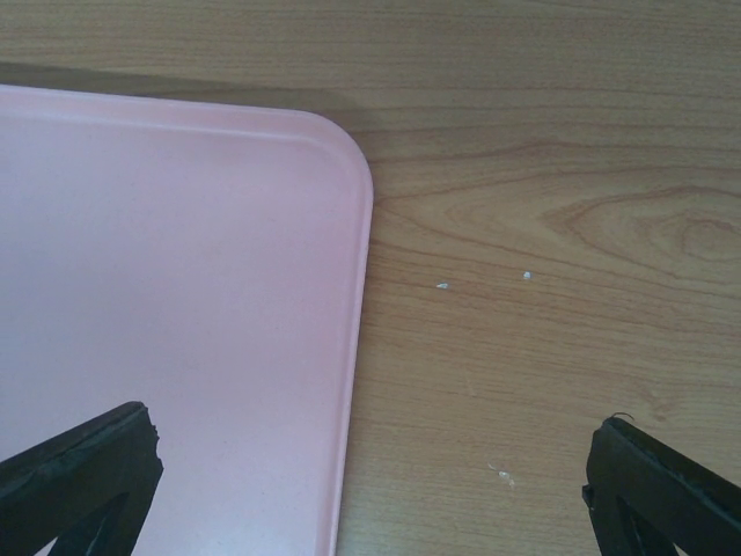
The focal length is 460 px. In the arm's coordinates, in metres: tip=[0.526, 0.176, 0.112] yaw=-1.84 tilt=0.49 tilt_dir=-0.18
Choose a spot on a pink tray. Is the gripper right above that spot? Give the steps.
Pink tray: at (183, 240)
Spot straight below the gripper: (387, 366)
Offset right in the picture ≈ -0.088 m
Offset up in the picture ≈ 0.053 m
Picture right, in the arm's axes = (cos(yaw), sin(yaw)) = (cos(-1.84), sin(-1.84)) = (-0.266, -0.964)
Picture up, in the arm's axes = (-sin(yaw), cos(yaw)) = (0.964, -0.266)
Move = offset right · picture right + offset up · picture up = -0.088 · (-0.266, -0.964) + 0.053 · (0.964, -0.266) = (0.074, 0.071) m
Goal = tip + move = (0.526, 0.176) + (0.074, 0.071) = (0.600, 0.247) m
Length of the move = √(0.074² + 0.071²) = 0.103 m
Lined up (within 0.02 m)? 0.103 ≥ 0.02, so no
